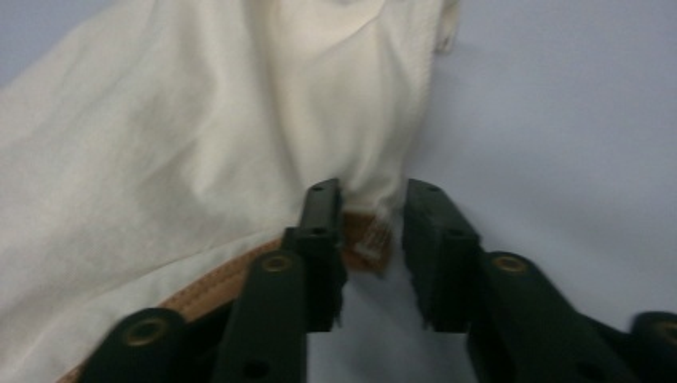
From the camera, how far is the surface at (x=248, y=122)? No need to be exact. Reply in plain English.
The estimated depth of the surface at (x=248, y=122) from the camera is 0.14 meters.
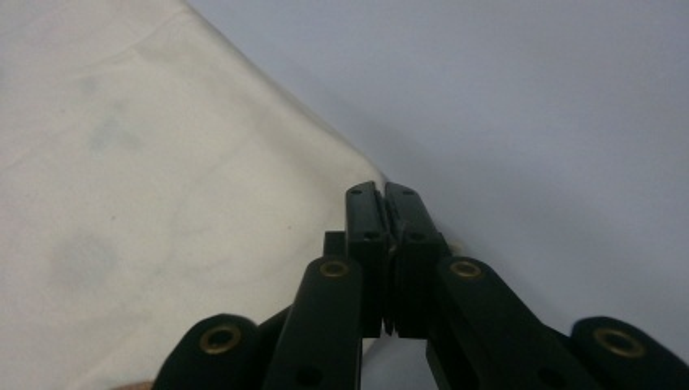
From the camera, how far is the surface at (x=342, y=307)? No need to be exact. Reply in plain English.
The estimated depth of the surface at (x=342, y=307) from the camera is 0.06 meters.
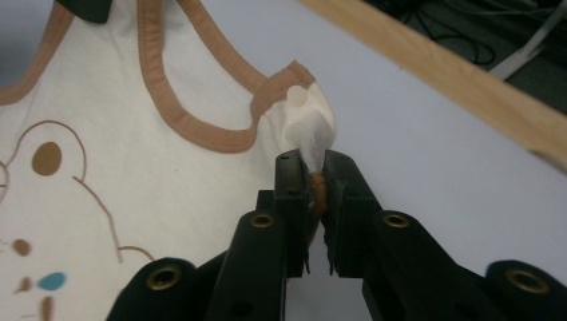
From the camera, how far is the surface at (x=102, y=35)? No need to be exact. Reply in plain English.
The estimated depth of the surface at (x=102, y=35) from the camera is 0.16 meters.
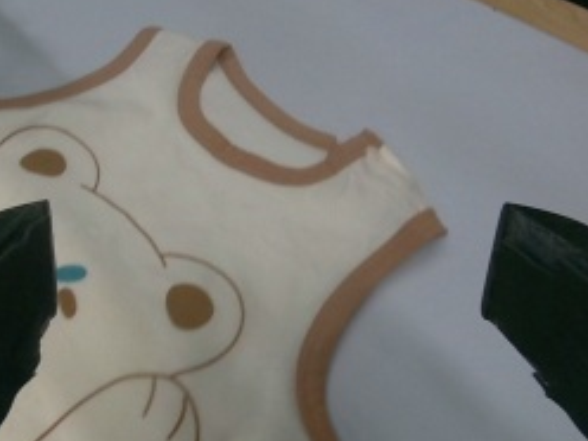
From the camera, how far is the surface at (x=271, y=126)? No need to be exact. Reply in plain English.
The estimated depth of the surface at (x=271, y=126) from the camera is 0.28 meters.
